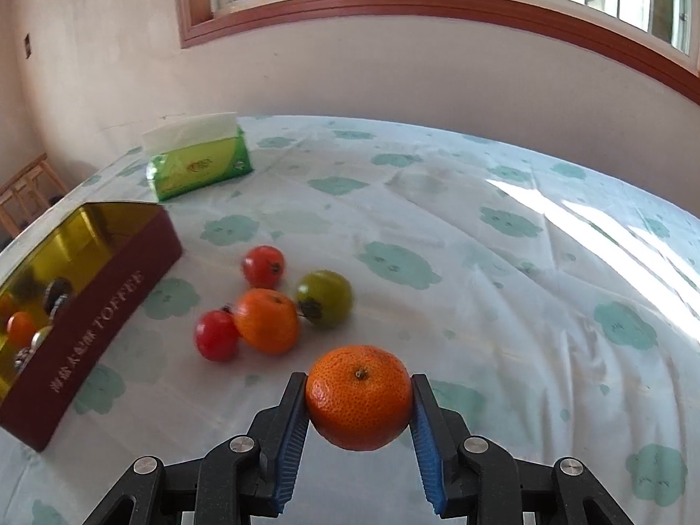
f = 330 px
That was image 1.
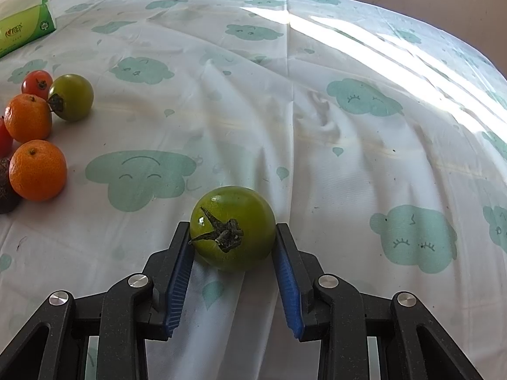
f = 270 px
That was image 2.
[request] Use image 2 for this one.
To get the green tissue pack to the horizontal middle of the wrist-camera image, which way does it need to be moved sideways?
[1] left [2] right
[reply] [2]
